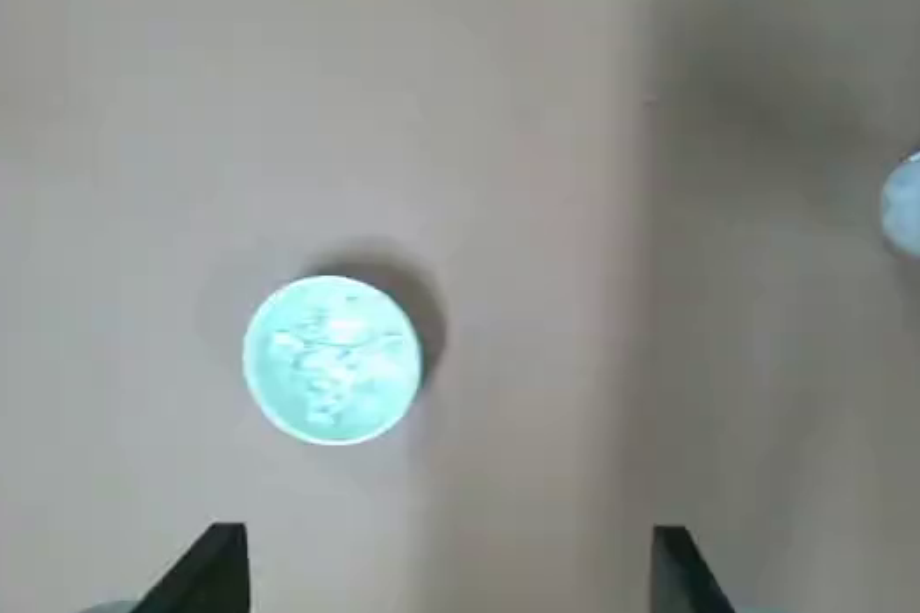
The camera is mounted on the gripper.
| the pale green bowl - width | 14 cm |
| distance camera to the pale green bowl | 56 cm |
